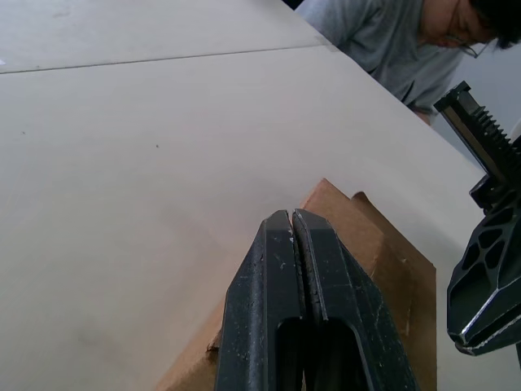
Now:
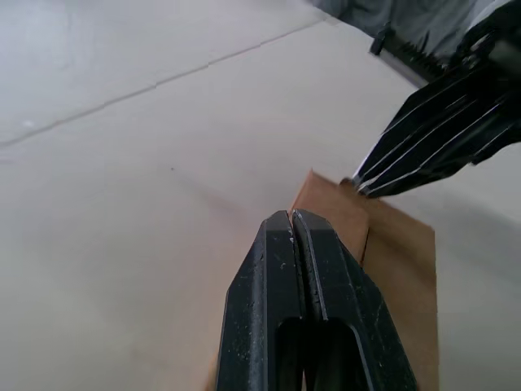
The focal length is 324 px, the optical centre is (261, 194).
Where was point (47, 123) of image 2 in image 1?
[26, 67]
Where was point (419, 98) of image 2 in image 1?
moved
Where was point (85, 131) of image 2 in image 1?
[67, 86]
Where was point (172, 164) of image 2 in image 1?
[157, 141]
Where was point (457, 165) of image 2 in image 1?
moved
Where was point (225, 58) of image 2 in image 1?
[226, 53]
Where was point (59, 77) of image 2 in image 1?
[49, 26]
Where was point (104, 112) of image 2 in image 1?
[92, 73]
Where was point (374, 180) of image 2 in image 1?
moved
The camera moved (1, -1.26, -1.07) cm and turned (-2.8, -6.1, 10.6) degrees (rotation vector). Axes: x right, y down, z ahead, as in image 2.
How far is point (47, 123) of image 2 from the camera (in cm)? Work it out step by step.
Same point in image 1: (26, 67)
Lens distortion: small
Corrected for the turn = (26, 67) rotated by (2.8, 6.1, -10.6) degrees = (53, 98)
Shift in y = 98 - 123 = -25 px
Pixels from centre = 98 - 194 = -96 px
Depth = (focal length × move down - pixels from centre × move ahead) / shift = (324 × (-1.26) - (-96) × (-1.07)) / (-25) = (-408.24 - 102.72) / (-25) = -510.96 / (-25) = 20.4 cm
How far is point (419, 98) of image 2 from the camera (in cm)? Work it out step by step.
Same point in image 1: it moved, so can't triangulate
Estimated depth ≈ 12.3 cm
